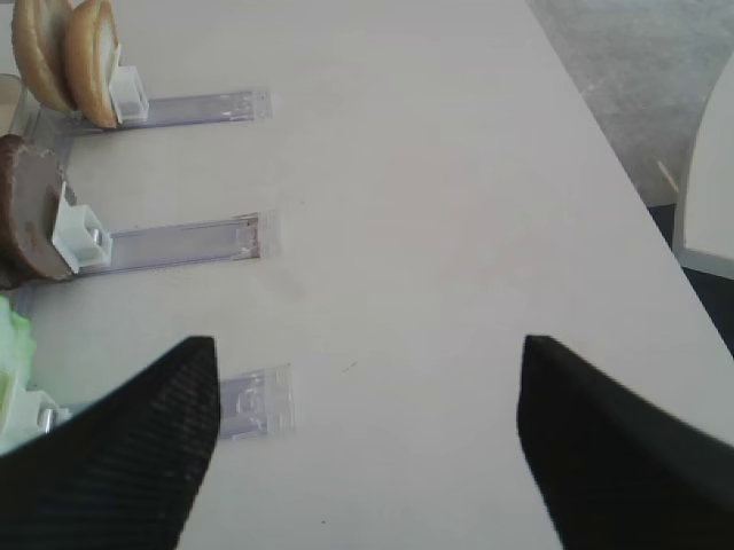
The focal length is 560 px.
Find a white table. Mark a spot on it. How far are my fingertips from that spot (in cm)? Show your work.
Where the fingertips would meet: at (368, 372), depth: about 12.2 cm
White table: at (437, 173), depth: about 38.3 cm
Ahead = object depth - fingertip depth = 38.3 - 12.2 = 26.1 cm
Right of the fingertips: about 4.7 cm
Down from the fingertips: about -8.3 cm
Straight-line distance = sqrt(ahead^2 + right^2 + down^2) = sqrt(26.1^2 + 4.7^2 + (-8.3)^2) = 27.8 cm
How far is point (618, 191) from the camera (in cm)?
37.9
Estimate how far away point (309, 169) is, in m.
0.378
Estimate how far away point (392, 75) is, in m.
0.442
